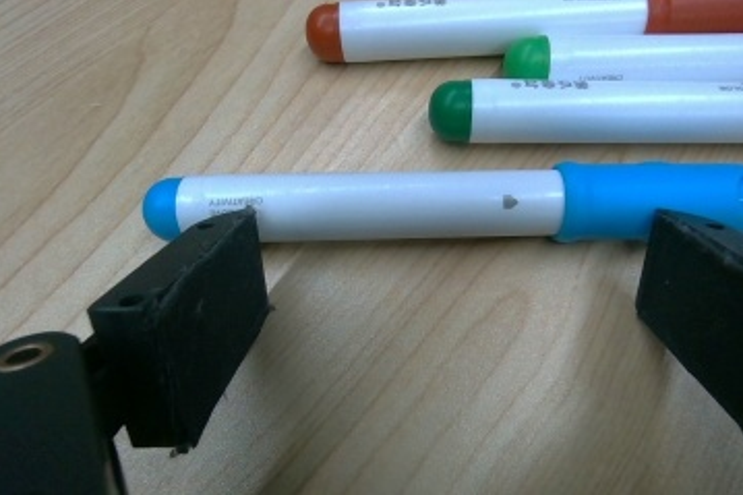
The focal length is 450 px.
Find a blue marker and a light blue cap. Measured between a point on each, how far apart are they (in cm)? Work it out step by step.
Blue marker: pixel (574, 201), depth ~ 9.2 cm
Light blue cap: pixel (615, 191), depth ~ 9.3 cm
Gap across the image ~ 0.9 cm
Depth gap = 9.3 - 9.2 = 0.1 cm
Distance = sqrt(gap across the image**2 + depth gap**2) = sqrt(0.9**2 + 0.1**2) = 0.9 cm
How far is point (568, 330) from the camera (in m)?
0.097
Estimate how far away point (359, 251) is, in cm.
10.4
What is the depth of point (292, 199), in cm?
9.4
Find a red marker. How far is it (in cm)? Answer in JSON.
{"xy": [408, 27], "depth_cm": 11.5}
